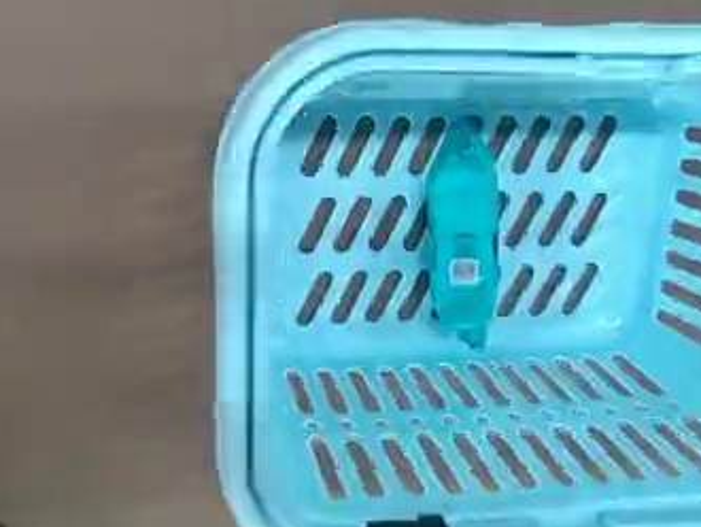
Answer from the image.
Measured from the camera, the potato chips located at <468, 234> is 463 mm away.
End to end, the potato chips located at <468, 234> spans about 132 mm.
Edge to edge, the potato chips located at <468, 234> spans 40 mm.
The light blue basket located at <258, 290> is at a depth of 319 mm.
